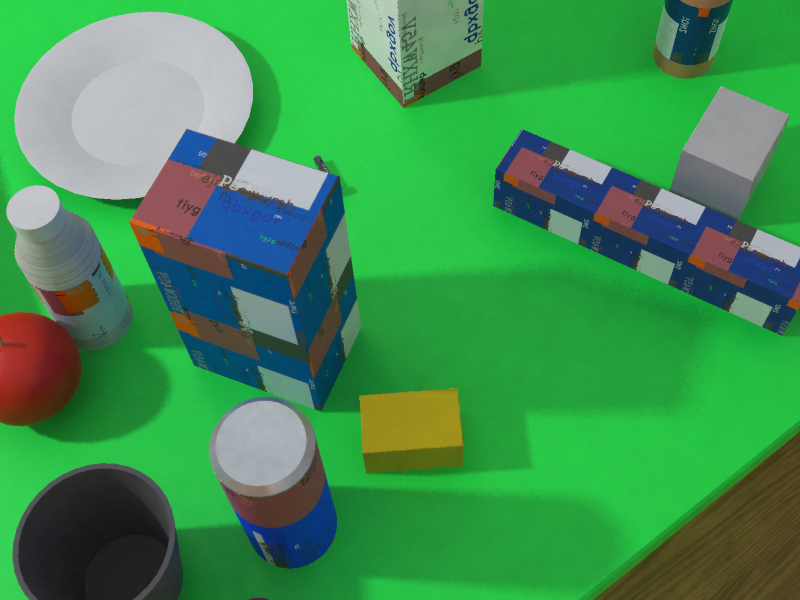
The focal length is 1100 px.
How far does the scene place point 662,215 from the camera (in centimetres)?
70.6

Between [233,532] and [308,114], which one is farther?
[308,114]

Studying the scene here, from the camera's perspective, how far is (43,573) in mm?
597

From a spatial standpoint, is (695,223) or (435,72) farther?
(435,72)

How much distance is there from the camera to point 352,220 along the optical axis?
767 mm

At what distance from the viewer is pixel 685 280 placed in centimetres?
71.8

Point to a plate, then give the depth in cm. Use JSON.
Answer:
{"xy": [129, 101], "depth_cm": 82.1}

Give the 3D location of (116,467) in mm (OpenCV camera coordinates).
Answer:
(-153, 91, 597)

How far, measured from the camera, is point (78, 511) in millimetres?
620

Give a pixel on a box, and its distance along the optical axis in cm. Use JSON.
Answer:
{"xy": [728, 153], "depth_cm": 71.6}

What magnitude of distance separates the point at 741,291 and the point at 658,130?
15.7 cm

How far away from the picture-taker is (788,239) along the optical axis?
0.747 metres

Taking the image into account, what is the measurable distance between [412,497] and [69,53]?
1.420ft

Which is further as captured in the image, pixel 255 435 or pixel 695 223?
pixel 695 223

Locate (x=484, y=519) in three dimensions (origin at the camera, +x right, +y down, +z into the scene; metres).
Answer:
(0.050, 0.131, 0.659)

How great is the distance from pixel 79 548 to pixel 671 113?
50.1 cm

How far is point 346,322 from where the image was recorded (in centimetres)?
68.6

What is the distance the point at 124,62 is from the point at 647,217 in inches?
16.21

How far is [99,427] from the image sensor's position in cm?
69.7
